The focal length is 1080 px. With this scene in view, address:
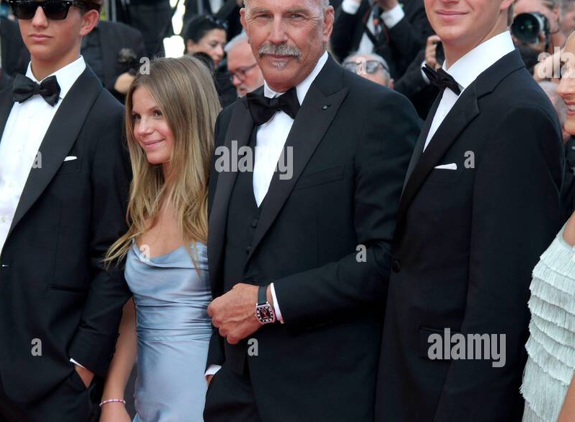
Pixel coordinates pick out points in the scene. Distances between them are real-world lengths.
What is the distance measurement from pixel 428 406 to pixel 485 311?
0.25 m

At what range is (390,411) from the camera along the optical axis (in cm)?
238

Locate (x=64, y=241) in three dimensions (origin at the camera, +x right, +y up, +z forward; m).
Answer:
(-0.59, -0.08, 2.84)

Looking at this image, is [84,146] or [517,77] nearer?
[517,77]

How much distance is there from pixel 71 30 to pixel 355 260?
3.61 ft

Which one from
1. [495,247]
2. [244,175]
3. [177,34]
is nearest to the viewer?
[495,247]

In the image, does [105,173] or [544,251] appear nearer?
[544,251]

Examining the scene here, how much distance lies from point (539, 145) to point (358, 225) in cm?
47

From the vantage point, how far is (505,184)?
2.20 metres

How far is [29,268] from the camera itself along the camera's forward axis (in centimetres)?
281

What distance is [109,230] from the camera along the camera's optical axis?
291 centimetres

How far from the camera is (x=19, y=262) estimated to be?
2.81 m

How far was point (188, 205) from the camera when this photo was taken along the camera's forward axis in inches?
116

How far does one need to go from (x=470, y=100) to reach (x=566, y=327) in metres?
0.51

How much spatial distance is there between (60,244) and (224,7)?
13.0 ft

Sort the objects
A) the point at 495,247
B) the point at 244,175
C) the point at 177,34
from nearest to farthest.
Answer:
1. the point at 495,247
2. the point at 244,175
3. the point at 177,34

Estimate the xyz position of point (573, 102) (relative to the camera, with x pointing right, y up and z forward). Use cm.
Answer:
(59, 23, 226)

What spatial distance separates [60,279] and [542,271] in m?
1.28

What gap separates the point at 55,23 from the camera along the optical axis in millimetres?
2933

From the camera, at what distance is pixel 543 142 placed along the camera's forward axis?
223 centimetres

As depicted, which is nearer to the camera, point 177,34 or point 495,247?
point 495,247

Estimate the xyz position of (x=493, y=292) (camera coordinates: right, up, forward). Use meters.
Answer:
(0.42, -0.17, 2.21)

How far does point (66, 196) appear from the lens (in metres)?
2.85
